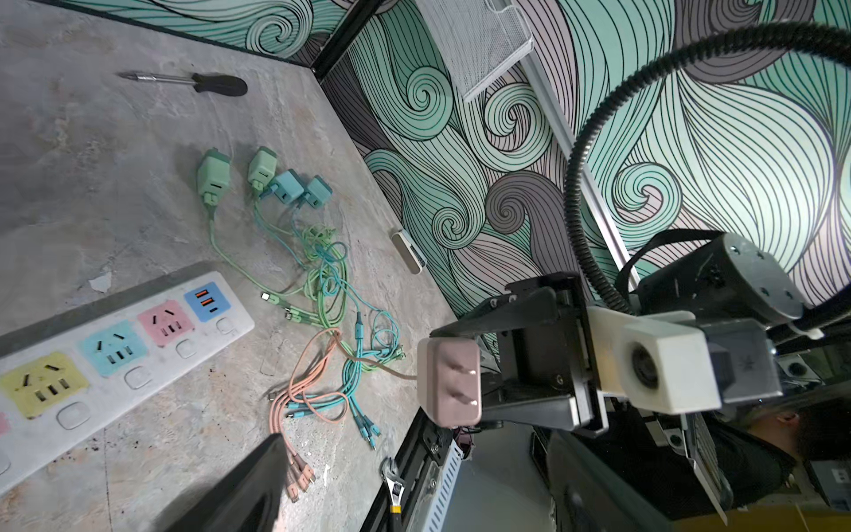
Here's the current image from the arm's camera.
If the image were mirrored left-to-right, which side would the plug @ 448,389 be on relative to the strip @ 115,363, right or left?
Left.

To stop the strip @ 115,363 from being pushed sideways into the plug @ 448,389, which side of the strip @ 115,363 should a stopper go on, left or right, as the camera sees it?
Right.

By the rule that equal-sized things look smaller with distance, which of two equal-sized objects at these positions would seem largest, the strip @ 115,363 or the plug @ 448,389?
The plug.

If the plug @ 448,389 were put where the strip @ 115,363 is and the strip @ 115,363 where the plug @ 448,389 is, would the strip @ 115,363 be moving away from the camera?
No.

